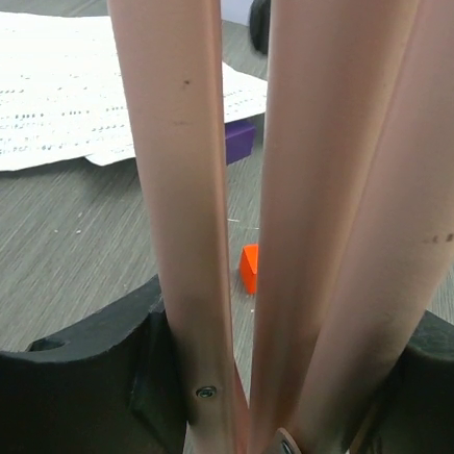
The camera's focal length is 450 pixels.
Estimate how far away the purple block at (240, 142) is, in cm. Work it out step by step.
True span: about 3.5 cm
Edges: (240, 121), (240, 159)
Span in pixels = 159 - 121 = 38 px
Distance from the camera = focal length * true span / span in pixels = 450 * 3.5 / 38 = 41.4 cm
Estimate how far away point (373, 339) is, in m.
0.071
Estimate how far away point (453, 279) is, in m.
0.356
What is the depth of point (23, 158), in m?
0.360
